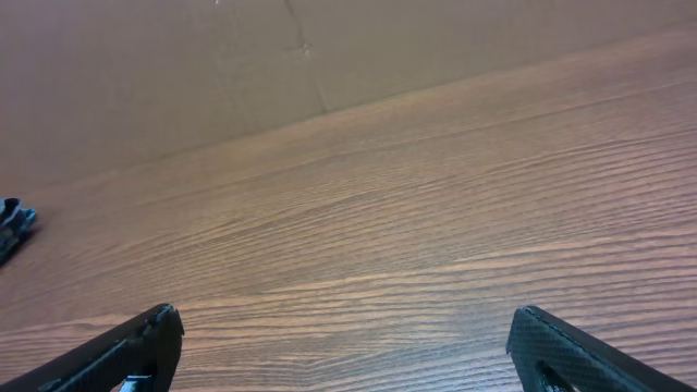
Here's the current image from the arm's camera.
(1) So which is further, pixel (653, 282) or pixel (28, 126)?
Solution: Pixel (28, 126)
(2) From the camera's point of view, which is nearer: pixel (367, 257) or pixel (387, 101)?
Solution: Pixel (367, 257)
(3) What is the depth value of pixel (62, 93)? Round it.
Solution: 0.62 metres
(4) distance from camera to pixel (278, 75)? Round it.
Solution: 0.59 metres
(5) I want to know how far pixel (47, 87) is from the camera. Round it.
Solution: 0.61 metres
(6) Pixel (653, 282) is how far from pixel (47, 87)? Round it.
Solution: 0.86 metres
